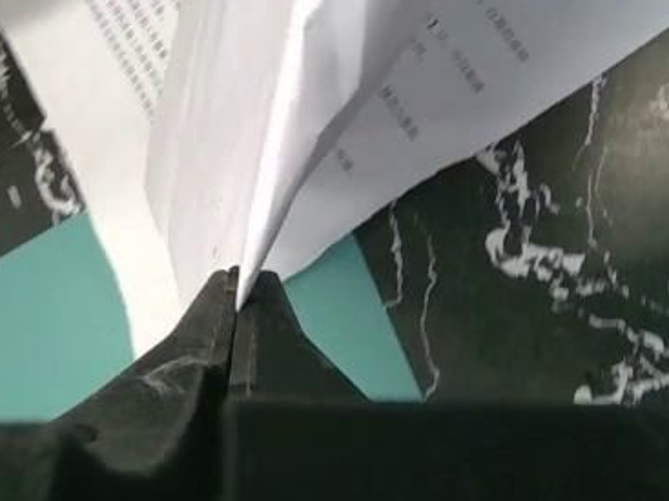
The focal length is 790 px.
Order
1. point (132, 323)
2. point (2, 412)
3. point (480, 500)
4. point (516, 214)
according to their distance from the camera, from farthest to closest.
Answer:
1. point (2, 412)
2. point (132, 323)
3. point (516, 214)
4. point (480, 500)

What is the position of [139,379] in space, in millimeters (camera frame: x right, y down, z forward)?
(-22, 15, 90)

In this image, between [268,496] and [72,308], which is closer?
[268,496]

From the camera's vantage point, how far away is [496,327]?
0.270 metres

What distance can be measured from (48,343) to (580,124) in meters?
0.242

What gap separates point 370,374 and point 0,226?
7.55 inches

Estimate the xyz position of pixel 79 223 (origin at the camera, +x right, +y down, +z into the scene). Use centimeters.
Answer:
(-11.1, -1.2, 33.7)

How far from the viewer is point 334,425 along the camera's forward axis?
0.034 m

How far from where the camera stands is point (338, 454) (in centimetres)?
3.3

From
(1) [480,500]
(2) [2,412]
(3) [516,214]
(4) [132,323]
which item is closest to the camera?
(1) [480,500]

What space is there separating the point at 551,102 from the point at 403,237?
0.067 m

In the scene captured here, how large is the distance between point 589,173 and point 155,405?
0.202 m

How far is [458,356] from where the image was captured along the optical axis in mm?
276

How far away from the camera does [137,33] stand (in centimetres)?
31.9

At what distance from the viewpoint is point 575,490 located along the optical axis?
3.3 centimetres

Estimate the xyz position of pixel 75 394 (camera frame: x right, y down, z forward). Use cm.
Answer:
(-11.5, 6.4, 34.8)

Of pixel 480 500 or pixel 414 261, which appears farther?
pixel 414 261

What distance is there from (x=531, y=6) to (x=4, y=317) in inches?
10.47

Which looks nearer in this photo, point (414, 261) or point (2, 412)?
point (414, 261)

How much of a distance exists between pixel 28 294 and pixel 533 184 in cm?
22.8

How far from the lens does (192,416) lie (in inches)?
3.14

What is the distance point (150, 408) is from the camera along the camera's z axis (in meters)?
0.080

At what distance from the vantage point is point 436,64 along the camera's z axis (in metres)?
0.268
